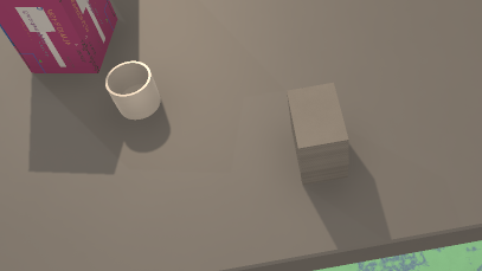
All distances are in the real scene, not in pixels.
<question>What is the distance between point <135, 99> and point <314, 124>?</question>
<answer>~0.169 m</answer>
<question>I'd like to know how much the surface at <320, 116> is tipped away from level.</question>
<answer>~0 deg</answer>
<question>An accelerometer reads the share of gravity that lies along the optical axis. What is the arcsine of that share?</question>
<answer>~53 deg</answer>
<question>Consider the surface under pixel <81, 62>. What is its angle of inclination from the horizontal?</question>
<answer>~90 deg</answer>
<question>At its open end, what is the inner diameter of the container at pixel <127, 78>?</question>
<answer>~0.037 m</answer>
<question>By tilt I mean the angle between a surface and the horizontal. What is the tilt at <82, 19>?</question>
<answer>~90 deg</answer>
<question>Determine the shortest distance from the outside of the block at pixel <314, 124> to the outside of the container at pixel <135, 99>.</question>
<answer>~0.128 m</answer>
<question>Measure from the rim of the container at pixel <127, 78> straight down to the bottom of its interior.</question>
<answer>~0.028 m</answer>
